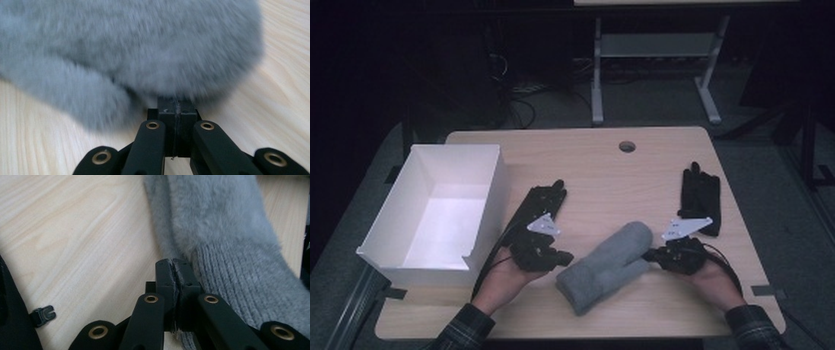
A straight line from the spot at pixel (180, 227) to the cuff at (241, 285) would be 2.3 inches long.
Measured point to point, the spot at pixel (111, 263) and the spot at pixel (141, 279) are 1.3 inches apart.
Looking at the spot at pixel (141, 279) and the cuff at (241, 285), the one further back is the spot at pixel (141, 279).
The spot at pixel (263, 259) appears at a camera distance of 4.1 inches.
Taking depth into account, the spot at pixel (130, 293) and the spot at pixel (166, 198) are 4.0 inches apart.
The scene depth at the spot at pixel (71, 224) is 6.5 inches.
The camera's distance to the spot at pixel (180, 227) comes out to 5.0 inches.
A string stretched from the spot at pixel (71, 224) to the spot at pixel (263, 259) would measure 6.7 inches.
